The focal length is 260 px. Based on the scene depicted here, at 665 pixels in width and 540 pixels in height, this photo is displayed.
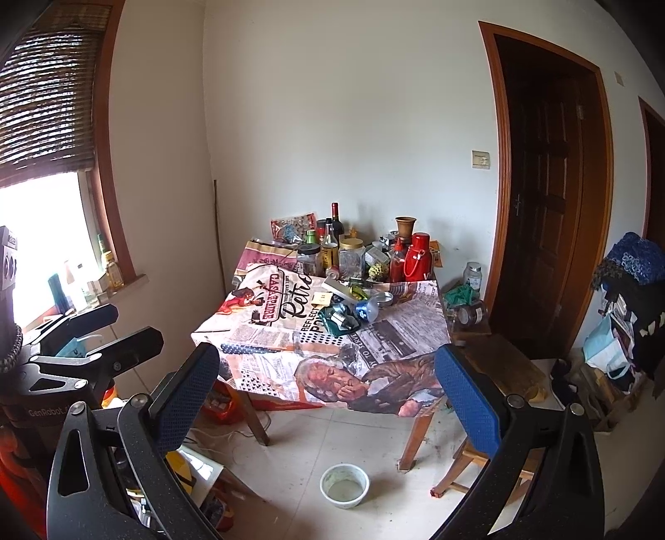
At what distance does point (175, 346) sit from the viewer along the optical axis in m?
1.120

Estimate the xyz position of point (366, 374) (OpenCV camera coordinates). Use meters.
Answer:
(0.104, 0.247, 0.594)

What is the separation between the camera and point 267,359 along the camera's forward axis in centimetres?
66.6

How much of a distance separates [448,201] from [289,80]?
0.982 m

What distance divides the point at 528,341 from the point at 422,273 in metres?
1.588

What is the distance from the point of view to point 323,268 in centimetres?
106.2

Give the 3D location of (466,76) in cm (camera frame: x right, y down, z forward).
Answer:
(64.8, -90.8, 77.4)

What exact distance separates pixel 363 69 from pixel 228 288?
1461 millimetres

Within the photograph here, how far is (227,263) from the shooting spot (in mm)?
1526

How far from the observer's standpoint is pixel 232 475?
0.630m

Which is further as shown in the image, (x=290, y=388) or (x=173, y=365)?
(x=173, y=365)

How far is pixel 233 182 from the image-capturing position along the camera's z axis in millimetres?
1311

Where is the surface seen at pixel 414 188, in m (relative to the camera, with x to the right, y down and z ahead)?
(0.416, -0.399, 1.096)

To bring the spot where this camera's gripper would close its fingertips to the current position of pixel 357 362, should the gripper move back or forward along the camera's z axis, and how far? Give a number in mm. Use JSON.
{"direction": "forward", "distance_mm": 468}

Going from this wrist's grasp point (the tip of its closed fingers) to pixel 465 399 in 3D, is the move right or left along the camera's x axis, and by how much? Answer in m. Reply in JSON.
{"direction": "right", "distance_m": 0.053}

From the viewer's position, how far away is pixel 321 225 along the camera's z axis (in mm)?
1142

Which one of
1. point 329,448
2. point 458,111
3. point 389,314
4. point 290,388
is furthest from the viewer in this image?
point 329,448

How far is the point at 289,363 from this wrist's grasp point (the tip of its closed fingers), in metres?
0.565

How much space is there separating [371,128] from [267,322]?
3.087 ft

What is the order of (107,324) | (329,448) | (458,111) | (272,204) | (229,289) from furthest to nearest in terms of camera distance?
(229,289) → (272,204) → (329,448) → (458,111) → (107,324)

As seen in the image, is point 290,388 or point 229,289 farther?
point 229,289

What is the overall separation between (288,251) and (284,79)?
0.882 meters

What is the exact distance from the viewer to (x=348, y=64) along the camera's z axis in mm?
901

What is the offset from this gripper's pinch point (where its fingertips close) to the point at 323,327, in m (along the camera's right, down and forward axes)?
(-0.003, 0.118, 0.613)

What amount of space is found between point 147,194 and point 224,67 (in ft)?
2.755

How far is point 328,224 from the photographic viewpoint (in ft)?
3.435

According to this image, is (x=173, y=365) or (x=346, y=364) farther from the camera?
(x=173, y=365)
